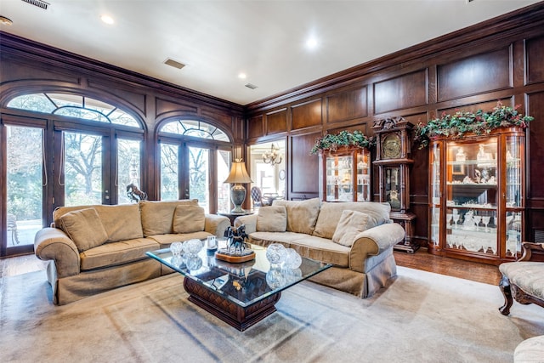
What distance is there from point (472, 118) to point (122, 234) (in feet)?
15.9

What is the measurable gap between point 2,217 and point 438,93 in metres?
6.94

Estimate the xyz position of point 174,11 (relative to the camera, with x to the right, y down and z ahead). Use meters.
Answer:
(-1.19, -2.09, 3.15)

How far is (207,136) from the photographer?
6391 millimetres

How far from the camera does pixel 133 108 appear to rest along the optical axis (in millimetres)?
5047

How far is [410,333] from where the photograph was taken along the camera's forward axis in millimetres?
1893

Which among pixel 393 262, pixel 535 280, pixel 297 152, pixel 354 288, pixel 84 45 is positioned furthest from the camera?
pixel 297 152

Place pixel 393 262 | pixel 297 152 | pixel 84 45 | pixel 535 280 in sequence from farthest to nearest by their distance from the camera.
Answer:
pixel 297 152
pixel 84 45
pixel 393 262
pixel 535 280

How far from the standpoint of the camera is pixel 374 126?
14.7ft

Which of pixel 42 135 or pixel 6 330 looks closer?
pixel 6 330

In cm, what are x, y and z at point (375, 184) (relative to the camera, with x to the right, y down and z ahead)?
(190, 5, 472)

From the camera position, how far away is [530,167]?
11.0 ft

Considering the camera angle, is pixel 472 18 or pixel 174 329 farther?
pixel 472 18

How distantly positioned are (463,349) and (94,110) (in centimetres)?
591

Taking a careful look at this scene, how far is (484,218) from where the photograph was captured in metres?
3.58

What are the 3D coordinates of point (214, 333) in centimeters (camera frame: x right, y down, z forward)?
(-42, 112, 189)

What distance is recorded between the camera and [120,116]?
496 cm

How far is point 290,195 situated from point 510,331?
14.6ft

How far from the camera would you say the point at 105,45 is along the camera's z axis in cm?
394

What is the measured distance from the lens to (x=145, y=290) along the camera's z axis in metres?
2.69

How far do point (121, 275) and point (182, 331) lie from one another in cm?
127

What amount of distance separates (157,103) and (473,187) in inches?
230

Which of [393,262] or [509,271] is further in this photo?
[393,262]
